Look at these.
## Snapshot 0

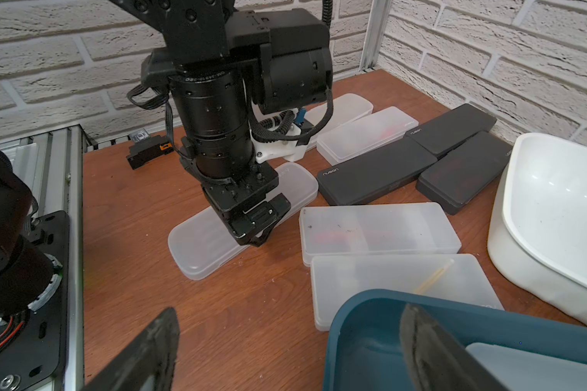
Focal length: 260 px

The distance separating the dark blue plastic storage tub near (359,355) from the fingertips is 205 millimeters.
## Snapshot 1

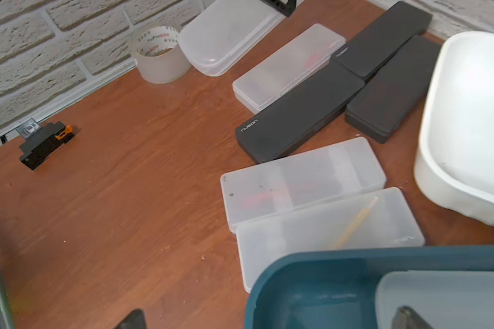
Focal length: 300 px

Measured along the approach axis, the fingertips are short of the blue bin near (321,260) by 136 millimeters.
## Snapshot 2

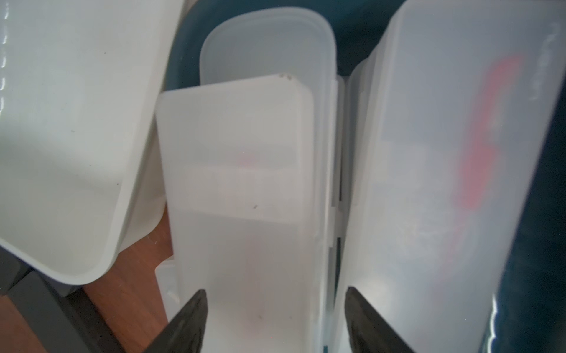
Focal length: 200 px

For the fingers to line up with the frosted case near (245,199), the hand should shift 16 millimeters to the left.
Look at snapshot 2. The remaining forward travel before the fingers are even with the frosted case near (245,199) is 15 millimeters.
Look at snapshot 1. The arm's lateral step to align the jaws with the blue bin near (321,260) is 42 millimeters to the right.
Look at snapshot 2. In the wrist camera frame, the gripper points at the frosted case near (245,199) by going up.
